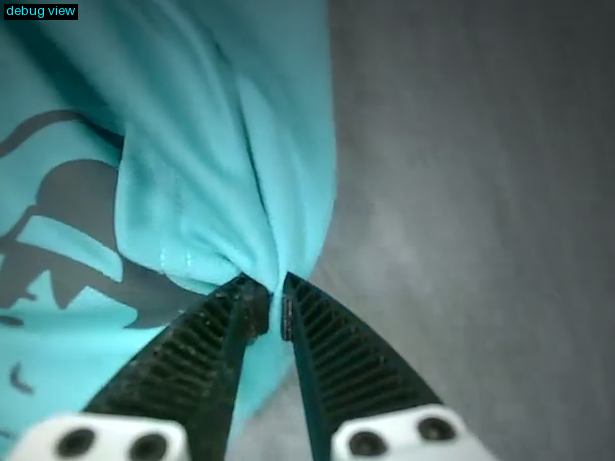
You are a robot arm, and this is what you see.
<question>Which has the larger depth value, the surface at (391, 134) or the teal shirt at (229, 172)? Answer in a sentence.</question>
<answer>That's the surface at (391, 134).</answer>
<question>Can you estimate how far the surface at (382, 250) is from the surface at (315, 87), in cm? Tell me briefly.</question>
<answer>6.8 centimeters</answer>
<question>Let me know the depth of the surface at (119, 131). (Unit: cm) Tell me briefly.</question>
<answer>14.7 centimeters or so.</answer>
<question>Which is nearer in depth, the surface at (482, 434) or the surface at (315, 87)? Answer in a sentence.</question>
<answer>It's the surface at (315, 87).</answer>
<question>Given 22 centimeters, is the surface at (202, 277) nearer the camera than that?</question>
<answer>Yes.</answer>
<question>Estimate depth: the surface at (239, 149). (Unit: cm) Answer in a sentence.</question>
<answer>It's 14.3 centimeters away.</answer>
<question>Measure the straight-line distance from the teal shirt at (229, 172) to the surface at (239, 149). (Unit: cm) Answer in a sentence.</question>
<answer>It comes to 0.8 centimeters.</answer>
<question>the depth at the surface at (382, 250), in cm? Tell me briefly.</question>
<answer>Somewhere near 17.5 centimeters.</answer>
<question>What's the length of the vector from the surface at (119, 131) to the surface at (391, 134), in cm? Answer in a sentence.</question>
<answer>My estimate is 9.8 centimeters.</answer>
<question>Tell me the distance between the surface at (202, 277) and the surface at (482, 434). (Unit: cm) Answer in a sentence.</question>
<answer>It comes to 13.6 centimeters.</answer>
